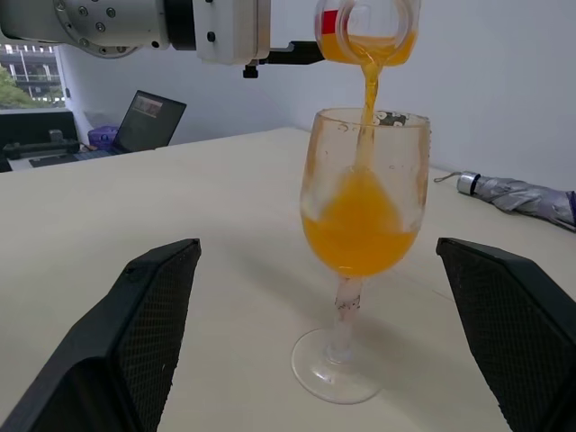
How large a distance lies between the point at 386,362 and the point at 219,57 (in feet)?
0.80

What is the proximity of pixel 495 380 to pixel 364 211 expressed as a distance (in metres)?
0.12

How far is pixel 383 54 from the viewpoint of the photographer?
0.661ft

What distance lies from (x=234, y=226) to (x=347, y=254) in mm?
263

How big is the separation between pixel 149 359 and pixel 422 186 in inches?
6.92

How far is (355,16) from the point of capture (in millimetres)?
197

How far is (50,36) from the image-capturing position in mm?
251

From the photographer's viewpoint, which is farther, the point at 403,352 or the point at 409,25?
the point at 403,352

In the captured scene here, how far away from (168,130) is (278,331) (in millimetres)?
920

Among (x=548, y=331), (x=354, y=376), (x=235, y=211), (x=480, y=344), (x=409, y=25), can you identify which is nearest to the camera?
(x=548, y=331)

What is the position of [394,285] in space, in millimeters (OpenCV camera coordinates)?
(109, 67, 347)

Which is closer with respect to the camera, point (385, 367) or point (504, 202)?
point (385, 367)

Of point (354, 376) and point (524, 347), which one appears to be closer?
point (524, 347)

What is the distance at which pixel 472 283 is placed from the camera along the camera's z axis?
3.41 inches

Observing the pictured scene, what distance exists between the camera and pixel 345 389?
241 mm

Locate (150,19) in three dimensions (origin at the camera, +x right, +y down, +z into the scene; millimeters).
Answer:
(-95, -143, 253)

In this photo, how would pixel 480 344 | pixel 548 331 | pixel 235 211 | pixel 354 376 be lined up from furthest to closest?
pixel 235 211
pixel 354 376
pixel 480 344
pixel 548 331

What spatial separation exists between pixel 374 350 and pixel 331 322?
0.04 m

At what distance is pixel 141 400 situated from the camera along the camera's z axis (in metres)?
0.07

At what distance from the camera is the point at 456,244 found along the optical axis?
95mm

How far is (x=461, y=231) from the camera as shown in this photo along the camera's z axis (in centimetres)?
46.4

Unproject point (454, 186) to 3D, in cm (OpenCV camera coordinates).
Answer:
(29.8, -5.3, 61.4)

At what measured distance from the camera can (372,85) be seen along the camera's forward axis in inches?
8.22
